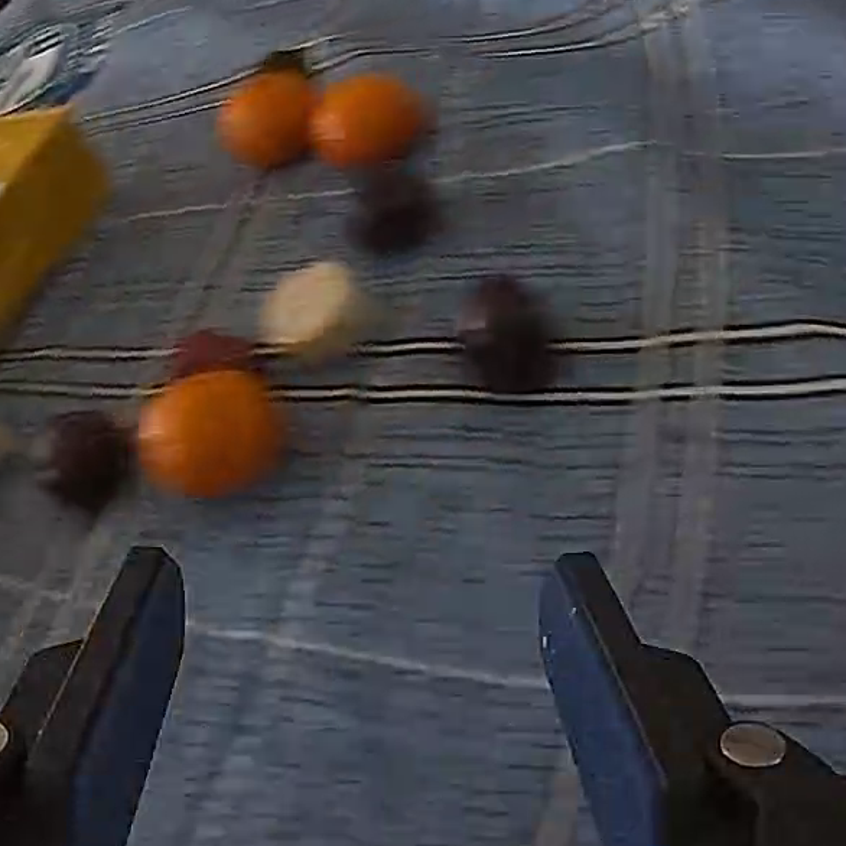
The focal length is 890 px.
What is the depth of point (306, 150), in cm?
32.1
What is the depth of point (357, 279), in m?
0.268
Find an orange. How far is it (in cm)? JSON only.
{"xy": [212, 435], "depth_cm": 21.3}
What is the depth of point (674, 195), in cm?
23.4
